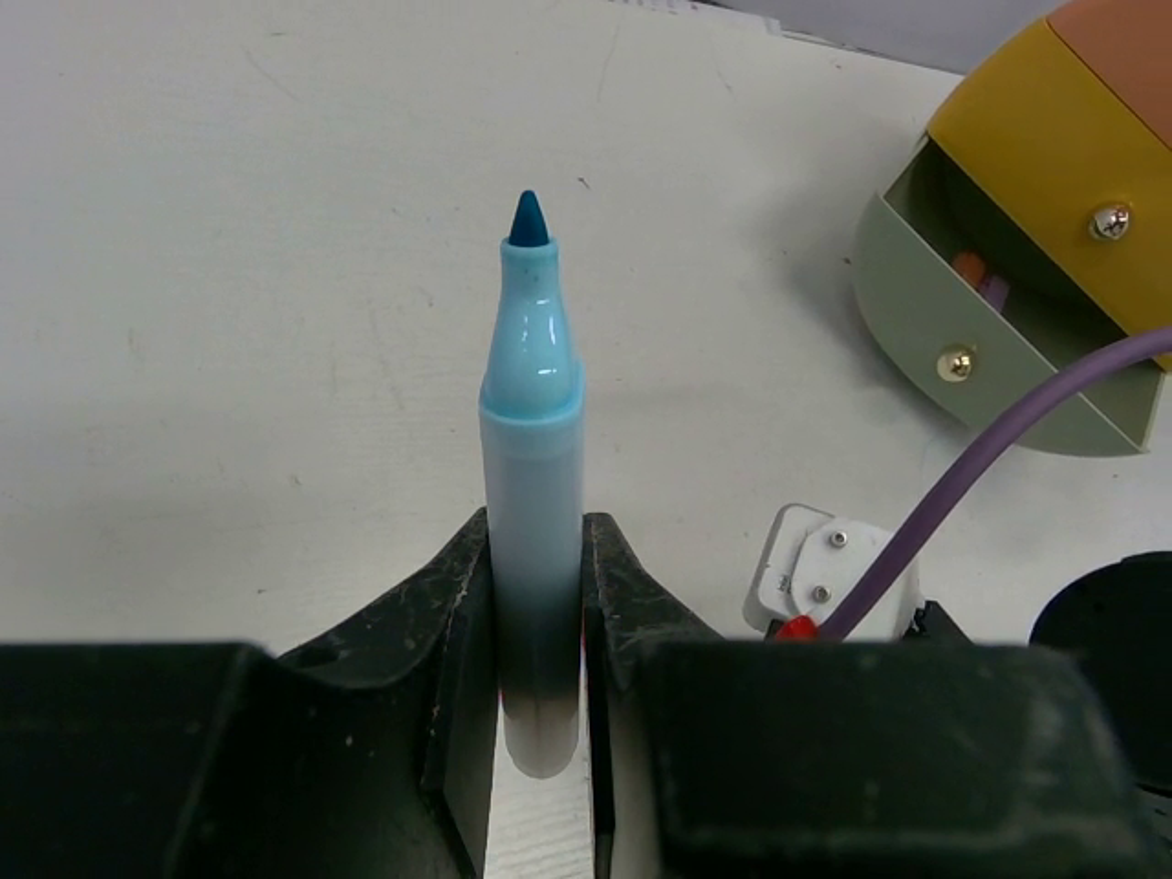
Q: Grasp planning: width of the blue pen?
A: 14 mm
